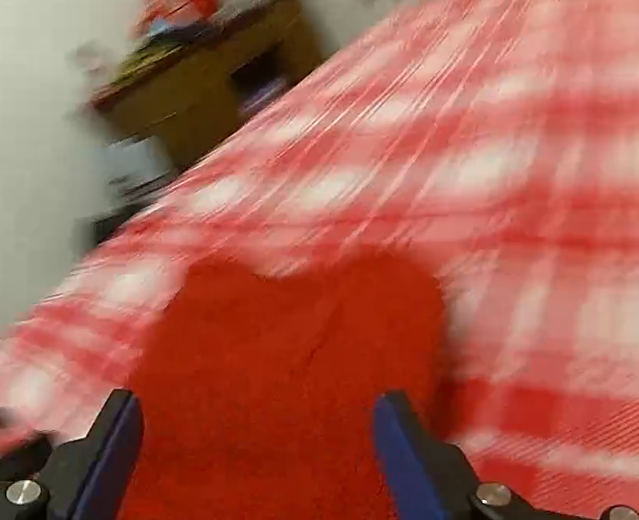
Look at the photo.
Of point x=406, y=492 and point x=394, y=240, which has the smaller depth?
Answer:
I'd say point x=406, y=492.
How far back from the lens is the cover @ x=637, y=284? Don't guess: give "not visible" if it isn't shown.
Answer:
I'd estimate 207 mm.
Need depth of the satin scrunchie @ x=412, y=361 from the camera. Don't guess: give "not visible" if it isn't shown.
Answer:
not visible
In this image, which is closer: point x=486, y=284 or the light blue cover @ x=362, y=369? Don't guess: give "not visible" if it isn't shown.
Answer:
not visible
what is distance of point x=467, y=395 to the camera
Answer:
Close to 206 mm.
